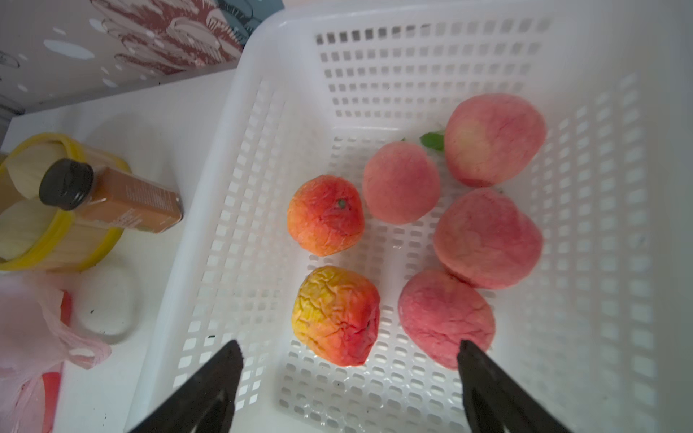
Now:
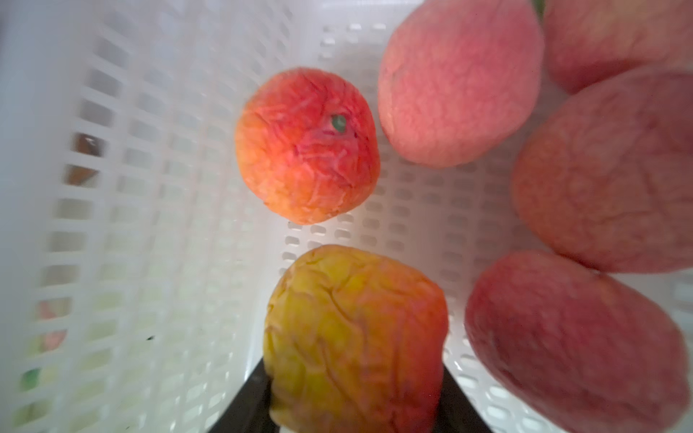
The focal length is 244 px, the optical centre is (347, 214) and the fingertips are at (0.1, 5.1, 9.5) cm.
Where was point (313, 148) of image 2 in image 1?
[329, 217]
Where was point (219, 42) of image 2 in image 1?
[279, 158]
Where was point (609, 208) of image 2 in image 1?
[457, 251]
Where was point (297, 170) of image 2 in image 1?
[321, 227]
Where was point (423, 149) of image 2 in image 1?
[384, 216]
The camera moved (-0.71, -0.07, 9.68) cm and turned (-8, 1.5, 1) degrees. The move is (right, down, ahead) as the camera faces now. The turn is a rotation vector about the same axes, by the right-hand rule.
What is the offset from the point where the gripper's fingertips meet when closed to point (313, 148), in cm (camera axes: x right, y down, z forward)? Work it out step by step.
In image 1: (329, 217)
Lens distortion: small, but non-square pixels can throw off triangulation
Estimated depth ≈ 9.2 cm
Right of the camera ≈ -1.3 cm
Down from the camera ≈ -2.3 cm
From the fingertips = (right, down, depth) − fingertips = (-1.3, -2.3, 9.2) − (0.1, 5.1, 9.5) = (-1.4, -7.4, -0.3) cm
Would the fingertips close on that exact spot? no
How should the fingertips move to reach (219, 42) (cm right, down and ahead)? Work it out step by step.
In image 1: (279, 158)
Lens distortion: small
Corrected for the turn = (279, 158) rotated by (8, -1.5, -1) degrees = (268, 121)
Shift in y = 121 − 42 = 79 px
Pixels from centre = 121 − 214 = -93 px
Depth = (focal length × move down − pixels from centre × move ahead) ÷ shift = (244 × (-0.07) − (-93) × 9.68) ÷ 79 = (-17.08 − (-900.24)) ÷ 79 = 883.16 ÷ 79 = 11.2 cm
Right of the camera ≈ -5.9 cm
Down from the camera ≈ -7.4 cm
From the fingertips = (right, down, depth) − fingertips = (-5.9, -7.4, 11.2) − (0.1, 5.1, 9.5) = (-6.0, -12.5, 1.7) cm
Would the fingertips close on that exact spot? no
